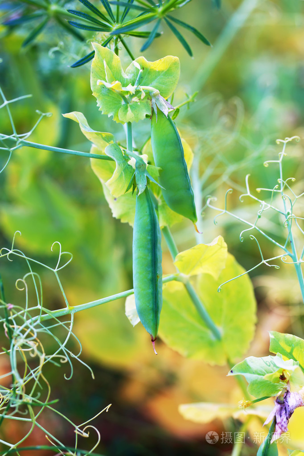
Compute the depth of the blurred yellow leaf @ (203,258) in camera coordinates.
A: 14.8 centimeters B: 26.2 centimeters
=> B
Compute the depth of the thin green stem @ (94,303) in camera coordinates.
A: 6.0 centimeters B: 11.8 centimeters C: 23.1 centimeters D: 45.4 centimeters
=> C
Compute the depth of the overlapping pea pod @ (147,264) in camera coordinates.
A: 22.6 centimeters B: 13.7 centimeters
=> A
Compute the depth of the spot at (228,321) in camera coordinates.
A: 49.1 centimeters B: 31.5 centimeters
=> B
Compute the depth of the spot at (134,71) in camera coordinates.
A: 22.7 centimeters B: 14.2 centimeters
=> A
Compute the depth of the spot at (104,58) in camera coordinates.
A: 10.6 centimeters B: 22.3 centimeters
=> B
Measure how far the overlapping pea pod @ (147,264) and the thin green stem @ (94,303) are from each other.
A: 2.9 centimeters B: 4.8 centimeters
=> A
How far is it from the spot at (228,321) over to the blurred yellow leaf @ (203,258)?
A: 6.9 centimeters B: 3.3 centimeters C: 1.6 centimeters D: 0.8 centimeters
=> A
